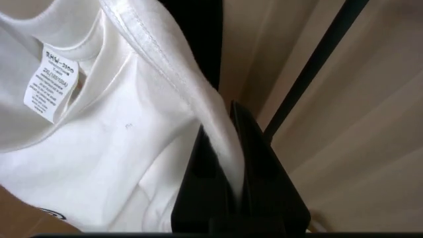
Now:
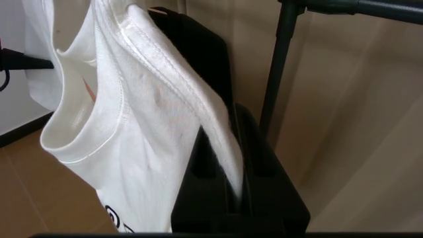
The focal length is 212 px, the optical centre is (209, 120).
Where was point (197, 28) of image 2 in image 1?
out of view
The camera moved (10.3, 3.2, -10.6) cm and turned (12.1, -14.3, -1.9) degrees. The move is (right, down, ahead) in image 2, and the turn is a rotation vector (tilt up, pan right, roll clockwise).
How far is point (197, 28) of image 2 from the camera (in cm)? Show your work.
In image 1: out of view, so can't triangulate
Estimated depth ≈ 56.2 cm
